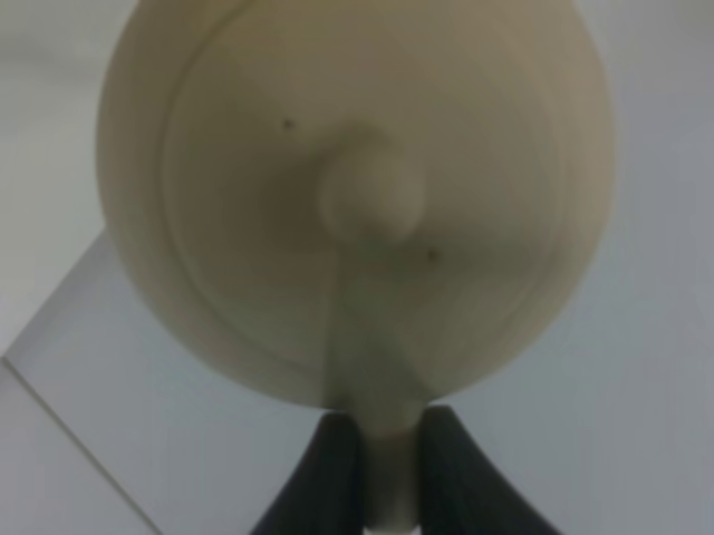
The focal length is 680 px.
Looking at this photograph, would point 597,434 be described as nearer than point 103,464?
Yes

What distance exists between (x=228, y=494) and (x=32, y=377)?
140mm

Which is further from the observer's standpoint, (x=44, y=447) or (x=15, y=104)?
(x=44, y=447)

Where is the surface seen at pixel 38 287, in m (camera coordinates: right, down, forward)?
(-0.147, 0.009, 0.315)

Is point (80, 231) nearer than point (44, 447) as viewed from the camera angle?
Yes

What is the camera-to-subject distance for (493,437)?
354 millimetres

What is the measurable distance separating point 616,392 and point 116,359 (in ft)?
0.889

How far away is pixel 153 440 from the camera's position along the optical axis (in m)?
0.382

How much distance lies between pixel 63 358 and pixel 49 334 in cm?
2.5

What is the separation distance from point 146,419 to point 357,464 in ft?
1.035

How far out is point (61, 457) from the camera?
0.392m

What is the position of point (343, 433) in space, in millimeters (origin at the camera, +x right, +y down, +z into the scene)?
(-3, 26, 106)

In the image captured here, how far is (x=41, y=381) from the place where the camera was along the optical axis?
401 mm

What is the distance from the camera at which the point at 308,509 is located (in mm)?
85

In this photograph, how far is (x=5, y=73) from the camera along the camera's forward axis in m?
0.190

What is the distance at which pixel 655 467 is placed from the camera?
0.312m

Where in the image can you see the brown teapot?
[279,223]

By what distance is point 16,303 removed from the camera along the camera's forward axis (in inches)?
12.26
